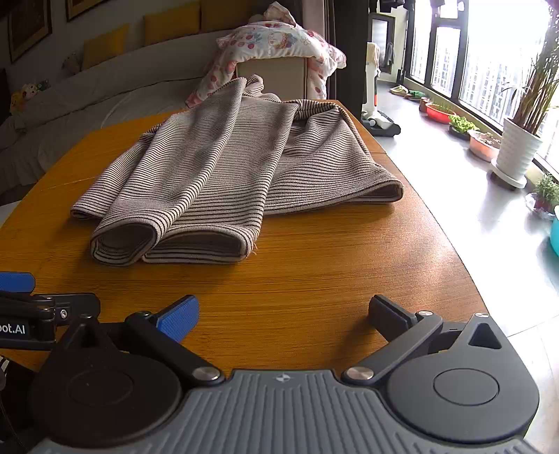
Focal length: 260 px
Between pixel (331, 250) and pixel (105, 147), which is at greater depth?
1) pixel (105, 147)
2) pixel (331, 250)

1

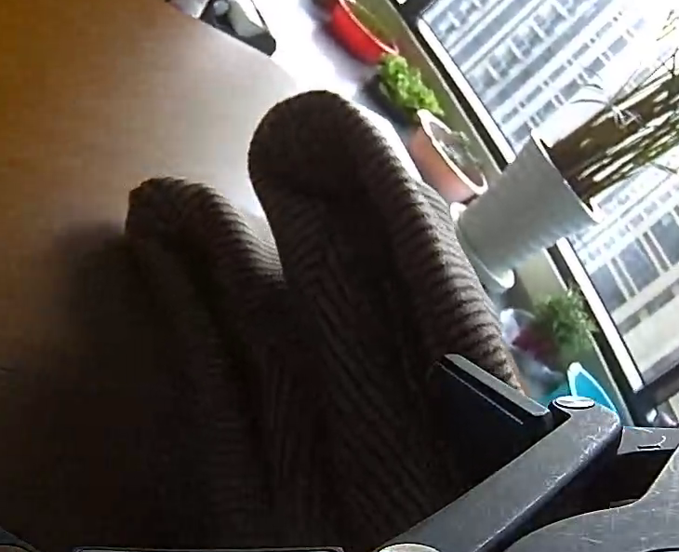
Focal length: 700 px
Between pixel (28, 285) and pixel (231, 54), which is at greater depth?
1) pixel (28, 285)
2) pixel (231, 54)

2

